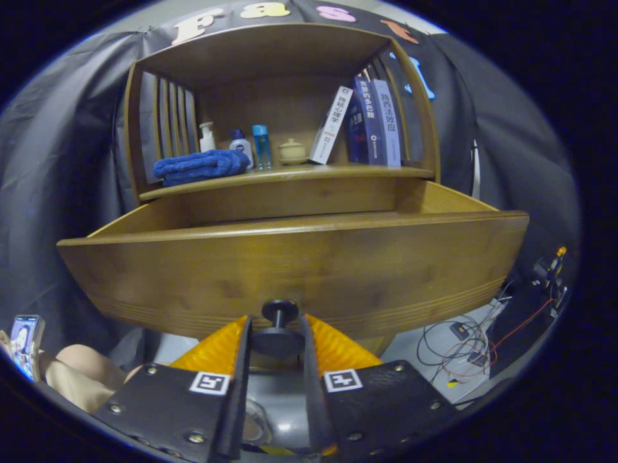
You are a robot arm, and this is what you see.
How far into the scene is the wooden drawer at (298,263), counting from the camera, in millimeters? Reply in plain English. The wooden drawer at (298,263) has a depth from the camera of 135 mm.
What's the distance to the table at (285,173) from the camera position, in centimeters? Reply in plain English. The table at (285,173) has a depth from the camera of 30.4 cm.
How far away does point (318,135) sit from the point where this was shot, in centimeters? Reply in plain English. In camera coordinates, point (318,135) has a depth of 52.0 cm.
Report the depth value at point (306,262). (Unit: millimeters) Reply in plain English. Along the camera's viewing axis, point (306,262) is 135 mm out.
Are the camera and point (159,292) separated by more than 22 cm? no
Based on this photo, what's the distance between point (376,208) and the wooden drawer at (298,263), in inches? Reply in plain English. The Euclidean distance from point (376,208) to the wooden drawer at (298,263) measures 14.8 in.
